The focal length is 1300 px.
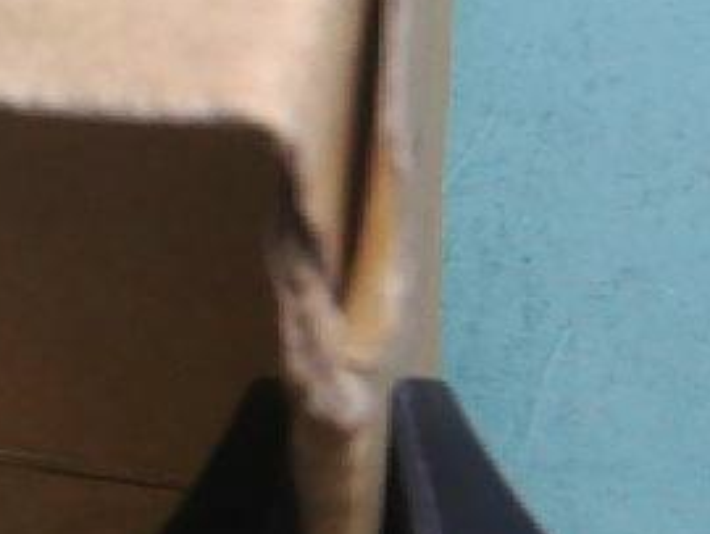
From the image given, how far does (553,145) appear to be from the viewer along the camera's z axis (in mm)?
300

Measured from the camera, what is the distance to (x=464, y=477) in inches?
3.97

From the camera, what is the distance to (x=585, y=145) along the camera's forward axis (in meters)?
0.30

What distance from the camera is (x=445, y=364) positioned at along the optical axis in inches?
11.11

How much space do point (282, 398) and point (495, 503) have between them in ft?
0.08

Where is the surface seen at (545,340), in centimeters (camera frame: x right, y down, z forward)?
(4.1, 1.6, 28.4)

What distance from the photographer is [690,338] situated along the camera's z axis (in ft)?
0.93

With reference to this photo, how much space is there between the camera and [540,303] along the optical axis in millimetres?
287

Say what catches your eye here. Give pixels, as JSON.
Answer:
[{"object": "held wall", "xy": [414, 101]}]

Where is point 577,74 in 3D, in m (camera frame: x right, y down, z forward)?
(0.053, -0.046, 0.307)

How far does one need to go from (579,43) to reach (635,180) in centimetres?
3.8

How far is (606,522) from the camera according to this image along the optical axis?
270 millimetres

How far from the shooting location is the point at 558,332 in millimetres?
285
